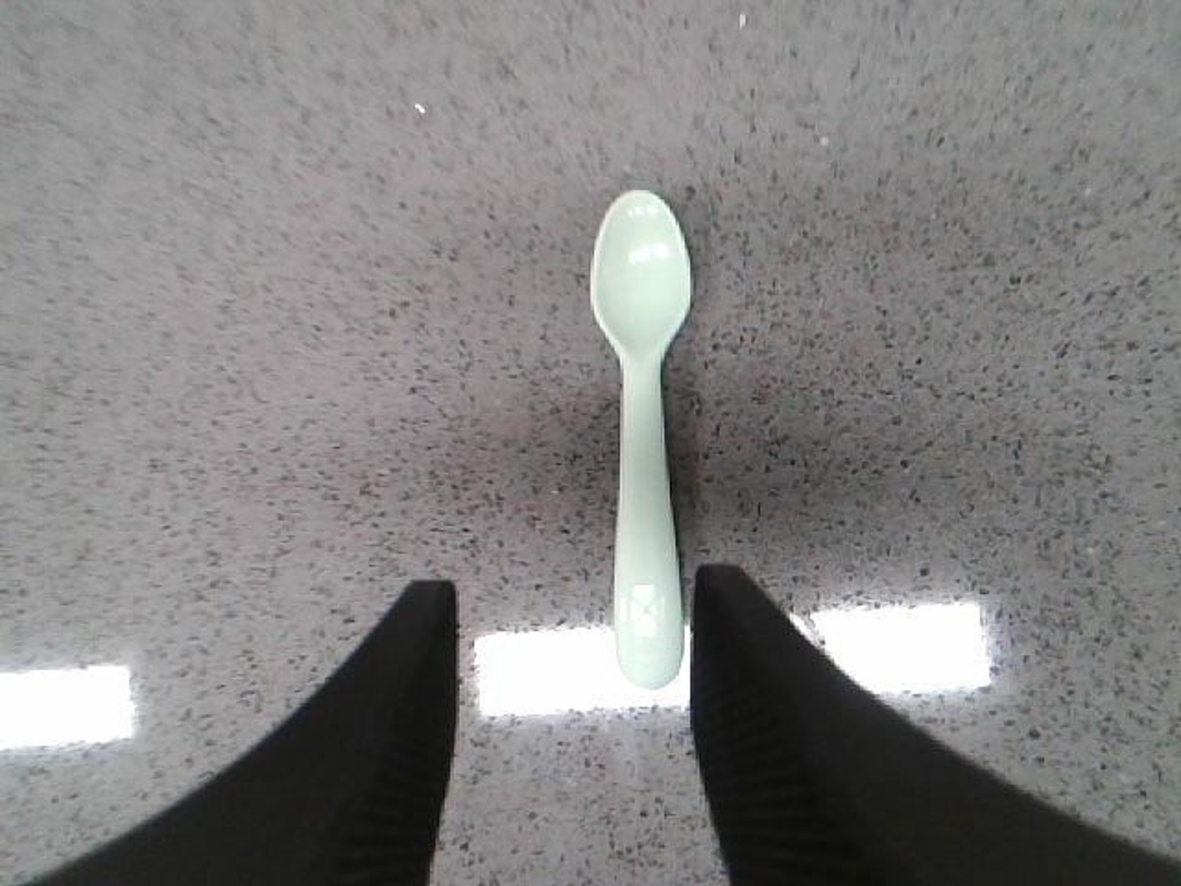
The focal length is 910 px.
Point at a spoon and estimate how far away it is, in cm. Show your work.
Position in the image: (641, 257)
Edge pixels: (640, 191), (640, 683)
Span in pixels = 683 - 191 = 492 px
Physical span: about 15.4 cm
Distance from the camera = focal length * physical span / span in pixels = 910 * 15.4 / 492 = 28.5 cm
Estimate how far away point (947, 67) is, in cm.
29.2
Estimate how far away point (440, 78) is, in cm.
32.2
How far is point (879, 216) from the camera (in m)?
0.290
